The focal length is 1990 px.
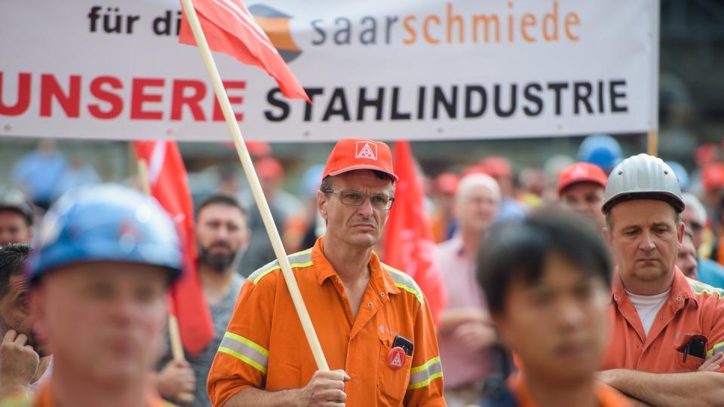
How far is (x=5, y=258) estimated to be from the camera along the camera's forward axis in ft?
28.7

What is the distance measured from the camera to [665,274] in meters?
9.27

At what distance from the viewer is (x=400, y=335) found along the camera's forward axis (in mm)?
9195

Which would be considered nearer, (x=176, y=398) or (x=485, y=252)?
(x=485, y=252)

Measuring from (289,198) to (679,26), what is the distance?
18.7 meters

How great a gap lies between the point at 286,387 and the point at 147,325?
4178 millimetres

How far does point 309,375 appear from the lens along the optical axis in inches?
352

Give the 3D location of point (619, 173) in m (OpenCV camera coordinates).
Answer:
(1.24, -0.14, 9.55)

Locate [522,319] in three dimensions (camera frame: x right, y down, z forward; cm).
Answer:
(41, 30, 515)

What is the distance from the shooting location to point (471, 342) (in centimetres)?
1630

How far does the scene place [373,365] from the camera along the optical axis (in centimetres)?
891

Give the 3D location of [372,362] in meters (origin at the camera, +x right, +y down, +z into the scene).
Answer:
(0.05, 0.71, 8.91)

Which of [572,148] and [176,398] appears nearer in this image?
[176,398]

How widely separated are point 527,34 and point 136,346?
8.07 m

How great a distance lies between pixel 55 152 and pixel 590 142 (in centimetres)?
1953

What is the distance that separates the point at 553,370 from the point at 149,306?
1.06 meters

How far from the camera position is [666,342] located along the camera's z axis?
9.00m

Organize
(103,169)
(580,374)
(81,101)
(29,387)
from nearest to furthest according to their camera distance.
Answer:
(580,374), (29,387), (81,101), (103,169)

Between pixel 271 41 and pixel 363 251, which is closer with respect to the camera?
pixel 363 251

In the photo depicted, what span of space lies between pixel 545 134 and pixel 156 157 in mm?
3203

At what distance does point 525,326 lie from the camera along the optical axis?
514cm

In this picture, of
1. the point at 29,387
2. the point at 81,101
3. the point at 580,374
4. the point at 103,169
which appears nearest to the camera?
the point at 580,374

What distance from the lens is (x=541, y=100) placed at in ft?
40.8
